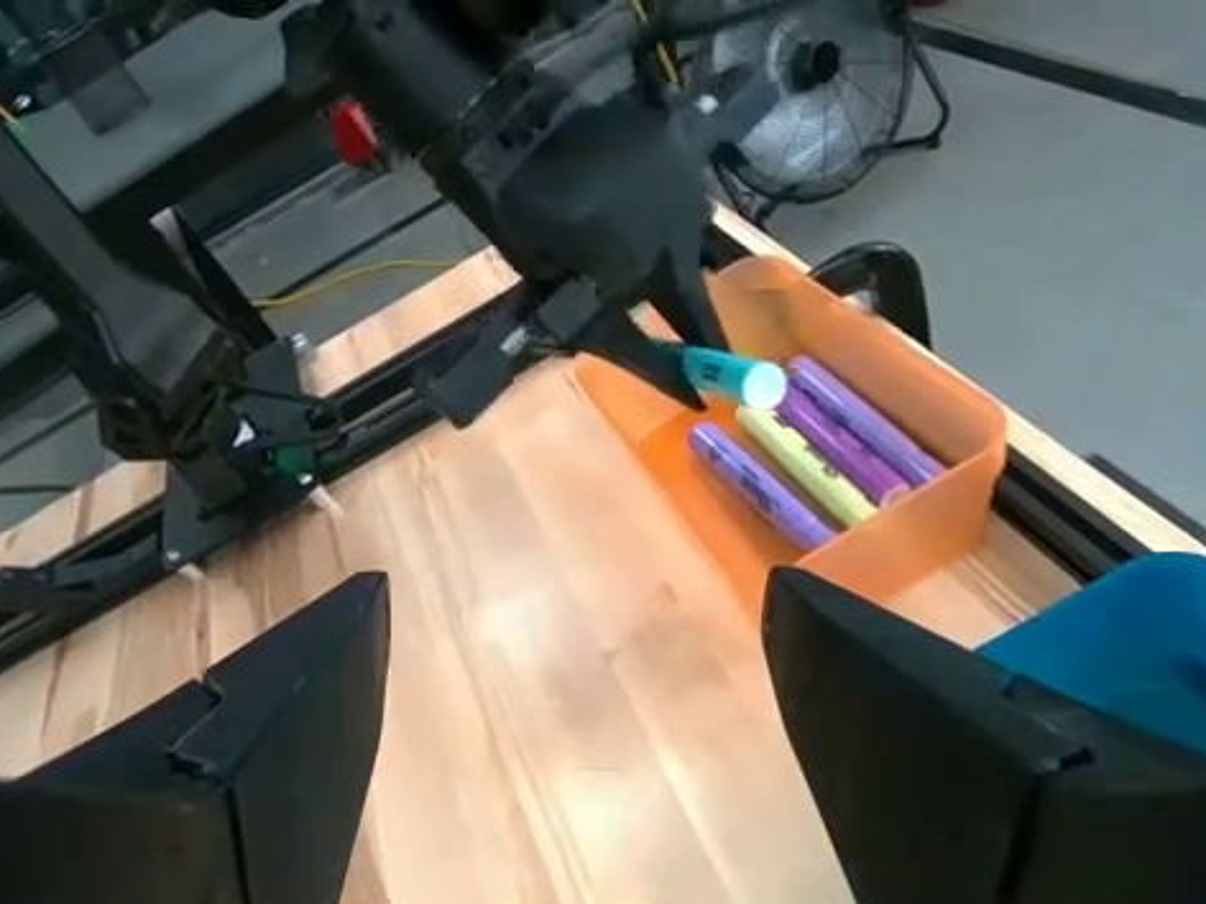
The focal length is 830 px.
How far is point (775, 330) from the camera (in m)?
0.47
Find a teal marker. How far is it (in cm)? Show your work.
Position in the image: (752, 381)
Edges: (683, 366), (785, 390)
Span in the image = sqrt((785 - 683)**2 + (390 - 366)**2) = 105 px
Actual span ~ 4.2 cm
Distance = focal length * actual span / span in the image = 830 * 4.2 / 105 = 33.2 cm
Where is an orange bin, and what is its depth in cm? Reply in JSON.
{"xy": [785, 317], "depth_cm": 45.7}
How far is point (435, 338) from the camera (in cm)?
62.8
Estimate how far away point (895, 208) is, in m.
1.82
